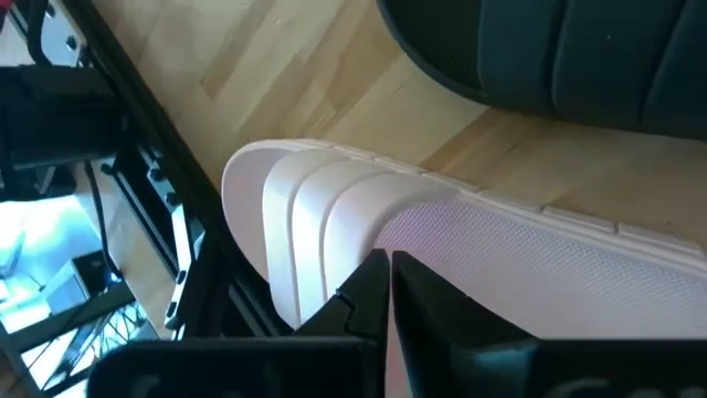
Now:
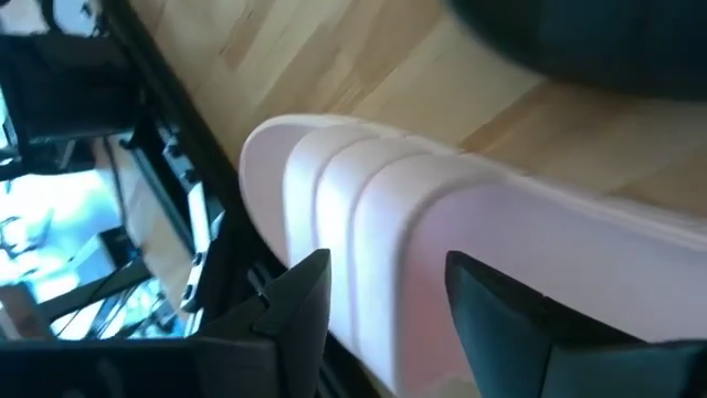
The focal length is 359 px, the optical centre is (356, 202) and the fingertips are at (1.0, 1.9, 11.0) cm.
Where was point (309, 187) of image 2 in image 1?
[285, 205]
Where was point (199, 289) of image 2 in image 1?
[181, 306]
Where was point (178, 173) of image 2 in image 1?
[160, 196]
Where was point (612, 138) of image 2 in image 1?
[550, 157]
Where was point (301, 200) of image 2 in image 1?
[276, 216]
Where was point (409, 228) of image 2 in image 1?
[372, 239]
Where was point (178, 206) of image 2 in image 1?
[160, 228]
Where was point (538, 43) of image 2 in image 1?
[474, 80]
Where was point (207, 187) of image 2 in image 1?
[188, 209]
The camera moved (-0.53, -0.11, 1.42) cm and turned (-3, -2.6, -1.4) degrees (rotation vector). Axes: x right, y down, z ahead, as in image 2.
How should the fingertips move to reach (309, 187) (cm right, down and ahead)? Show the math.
Same point in image 1: (285, 205)
Lens distortion: small
With the camera's turn undone = (285, 205) rotated by (3, 2.6, 1.4) degrees = (302, 185)
Shift in x = 302 − 309 = -7 px, too small to triangulate
Depth ≈ 13.8 cm
Right of the camera = (x − centre x) × depth / focal length = (309 − 356) × 13.8 / 359 = -1.8 cm
Down from the camera = (y − centre y) × depth / focal length = (187 − 202) × 13.8 / 359 = -0.6 cm
From the fingertips = (right, down, depth) − fingertips = (-1.8, -0.6, 13.8) − (1.0, 1.9, 11.0) = (-2.8, -2.5, 2.8) cm
Between the fingers? no
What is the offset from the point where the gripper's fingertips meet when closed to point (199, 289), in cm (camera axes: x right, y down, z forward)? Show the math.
Same point in image 1: (181, 306)
Lens distortion: small
With the camera's turn undone = (181, 306) rotated by (3, 2.6, 1.4) degrees = (201, 280)
Shift in y = 280 − 289 = -9 px, too small to triangulate
Depth ≈ 18.4 cm
Right of the camera = (x − centre x) × depth / focal length = (199 − 356) × 18.4 / 359 = -8.0 cm
Down from the camera = (y − centre y) × depth / focal length = (289 − 202) × 18.4 / 359 = 4.5 cm
From the fingertips = (right, down, depth) − fingertips = (-8.0, 4.5, 18.4) − (1.0, 1.9, 11.0) = (-9.0, 2.6, 7.4) cm
Between the fingers? no
